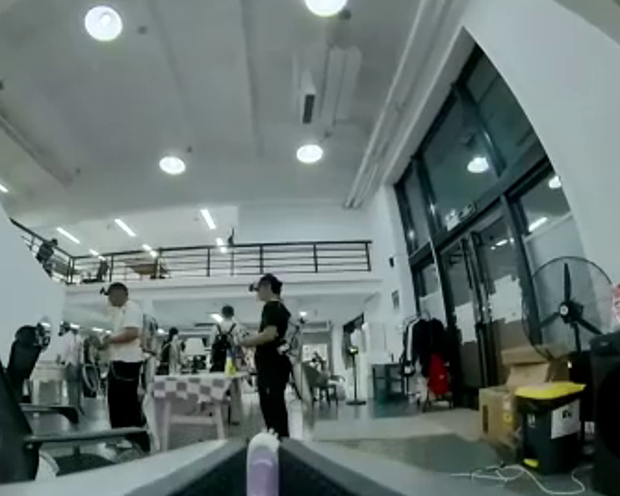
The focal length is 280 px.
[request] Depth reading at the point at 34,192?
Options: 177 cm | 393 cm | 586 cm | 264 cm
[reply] 586 cm
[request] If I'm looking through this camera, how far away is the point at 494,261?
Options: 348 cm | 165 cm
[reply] 348 cm
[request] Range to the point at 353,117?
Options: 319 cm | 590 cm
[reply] 590 cm
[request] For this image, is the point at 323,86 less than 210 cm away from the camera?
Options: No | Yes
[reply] No
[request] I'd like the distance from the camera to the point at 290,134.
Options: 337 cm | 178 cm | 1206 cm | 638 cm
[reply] 638 cm
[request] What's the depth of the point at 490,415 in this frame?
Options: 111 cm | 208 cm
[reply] 208 cm
